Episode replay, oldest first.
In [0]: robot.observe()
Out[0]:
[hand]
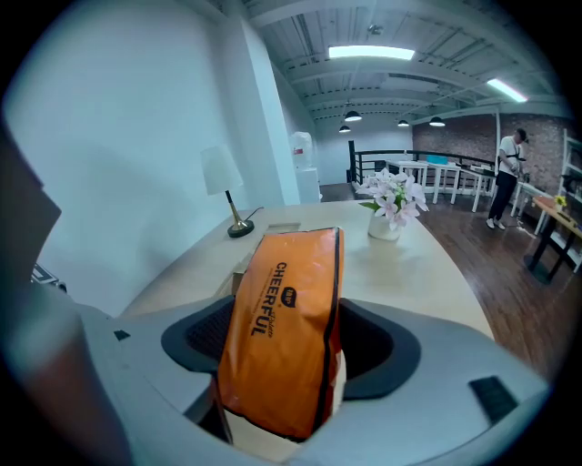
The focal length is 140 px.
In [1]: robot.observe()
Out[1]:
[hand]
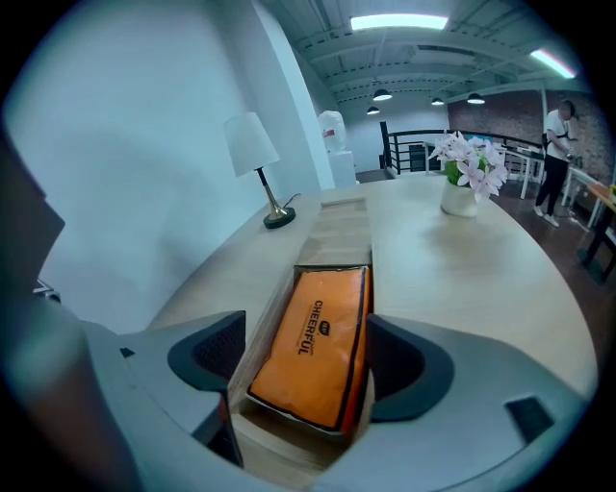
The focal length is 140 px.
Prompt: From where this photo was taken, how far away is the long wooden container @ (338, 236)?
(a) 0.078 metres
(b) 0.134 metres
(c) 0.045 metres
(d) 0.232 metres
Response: (d)

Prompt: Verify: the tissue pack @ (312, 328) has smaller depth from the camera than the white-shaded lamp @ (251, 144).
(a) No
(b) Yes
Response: (b)

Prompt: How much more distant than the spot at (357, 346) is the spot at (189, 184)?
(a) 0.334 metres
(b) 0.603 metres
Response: (a)

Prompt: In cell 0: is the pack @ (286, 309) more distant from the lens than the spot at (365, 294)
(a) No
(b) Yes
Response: (a)

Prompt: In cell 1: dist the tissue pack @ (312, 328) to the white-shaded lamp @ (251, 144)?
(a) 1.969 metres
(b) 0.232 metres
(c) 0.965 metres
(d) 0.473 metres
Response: (d)

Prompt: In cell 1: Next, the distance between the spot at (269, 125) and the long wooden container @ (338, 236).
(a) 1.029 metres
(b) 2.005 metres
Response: (a)

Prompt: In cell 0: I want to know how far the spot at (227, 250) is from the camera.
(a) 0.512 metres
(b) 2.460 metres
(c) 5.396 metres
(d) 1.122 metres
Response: (a)

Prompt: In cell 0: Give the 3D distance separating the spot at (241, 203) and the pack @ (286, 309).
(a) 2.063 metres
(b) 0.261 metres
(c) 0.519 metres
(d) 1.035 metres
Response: (d)

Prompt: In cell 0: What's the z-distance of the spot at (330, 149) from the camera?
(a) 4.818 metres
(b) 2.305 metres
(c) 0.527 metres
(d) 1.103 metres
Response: (a)

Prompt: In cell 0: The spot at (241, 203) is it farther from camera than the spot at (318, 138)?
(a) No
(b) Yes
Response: (a)

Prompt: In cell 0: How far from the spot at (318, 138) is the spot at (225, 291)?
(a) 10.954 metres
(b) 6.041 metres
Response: (b)

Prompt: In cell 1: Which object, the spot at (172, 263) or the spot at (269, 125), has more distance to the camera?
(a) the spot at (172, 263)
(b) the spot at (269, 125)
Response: (b)

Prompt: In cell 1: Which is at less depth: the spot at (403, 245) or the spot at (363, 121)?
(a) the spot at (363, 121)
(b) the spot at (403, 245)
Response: (b)

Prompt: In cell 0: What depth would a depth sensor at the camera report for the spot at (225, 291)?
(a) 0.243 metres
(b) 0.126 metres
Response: (a)

